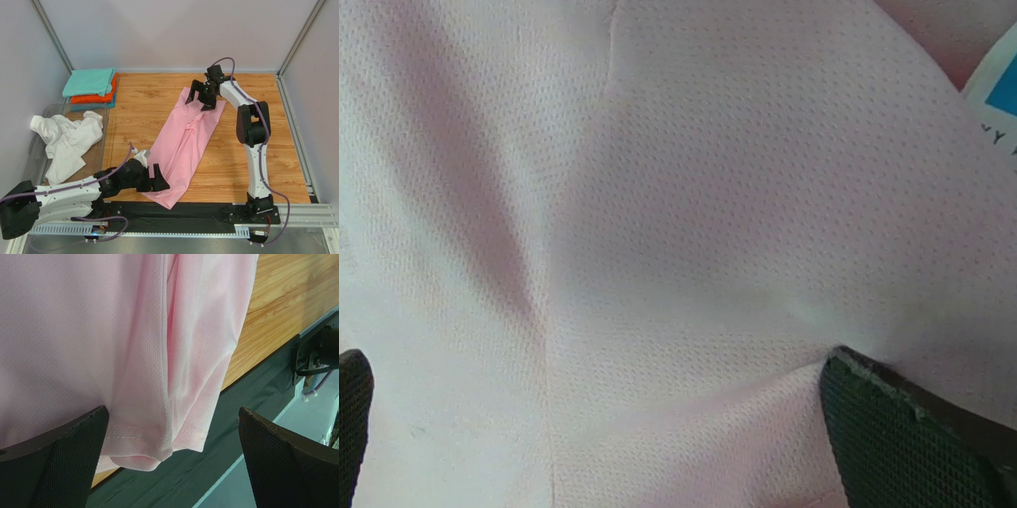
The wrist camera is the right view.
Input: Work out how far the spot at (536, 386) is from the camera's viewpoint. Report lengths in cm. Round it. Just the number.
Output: 18
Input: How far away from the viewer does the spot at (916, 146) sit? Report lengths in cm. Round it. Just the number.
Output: 12
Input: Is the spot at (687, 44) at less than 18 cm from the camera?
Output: Yes
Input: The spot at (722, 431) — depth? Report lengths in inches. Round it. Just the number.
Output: 6
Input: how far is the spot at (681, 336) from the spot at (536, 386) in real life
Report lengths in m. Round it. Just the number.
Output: 0.05
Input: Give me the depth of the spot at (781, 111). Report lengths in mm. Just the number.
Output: 122
